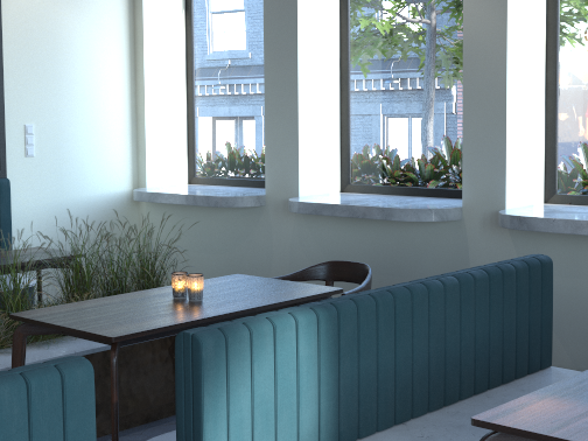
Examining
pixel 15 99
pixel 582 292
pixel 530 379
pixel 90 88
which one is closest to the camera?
pixel 530 379

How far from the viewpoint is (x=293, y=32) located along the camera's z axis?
7244mm

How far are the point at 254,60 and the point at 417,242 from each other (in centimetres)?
227

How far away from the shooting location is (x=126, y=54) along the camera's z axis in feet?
27.1

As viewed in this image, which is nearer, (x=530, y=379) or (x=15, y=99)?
(x=530, y=379)

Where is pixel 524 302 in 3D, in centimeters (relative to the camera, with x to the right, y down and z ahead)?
(97, 35, 454)

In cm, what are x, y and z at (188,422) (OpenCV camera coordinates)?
(-32, 61, 313)

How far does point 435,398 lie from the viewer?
405 cm

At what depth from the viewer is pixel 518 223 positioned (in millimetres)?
5949

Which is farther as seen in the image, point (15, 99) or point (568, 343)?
point (15, 99)

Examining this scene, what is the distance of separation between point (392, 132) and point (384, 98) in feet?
0.81

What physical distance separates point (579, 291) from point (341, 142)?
88.4 inches

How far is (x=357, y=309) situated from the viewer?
3654 mm

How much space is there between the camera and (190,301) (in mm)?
4669

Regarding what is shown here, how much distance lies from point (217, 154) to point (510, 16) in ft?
9.96

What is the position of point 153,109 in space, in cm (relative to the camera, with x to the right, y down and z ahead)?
(-115, -91, 838)

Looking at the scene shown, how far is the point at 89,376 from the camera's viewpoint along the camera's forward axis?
8.98ft

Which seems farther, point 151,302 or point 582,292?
point 582,292

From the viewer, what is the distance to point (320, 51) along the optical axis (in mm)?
7424

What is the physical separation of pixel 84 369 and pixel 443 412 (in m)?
1.77

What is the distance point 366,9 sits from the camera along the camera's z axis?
7.44 metres

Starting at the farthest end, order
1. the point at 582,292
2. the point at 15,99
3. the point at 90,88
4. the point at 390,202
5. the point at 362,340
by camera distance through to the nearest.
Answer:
the point at 90,88, the point at 15,99, the point at 390,202, the point at 582,292, the point at 362,340

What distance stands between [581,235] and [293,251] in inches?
83.8
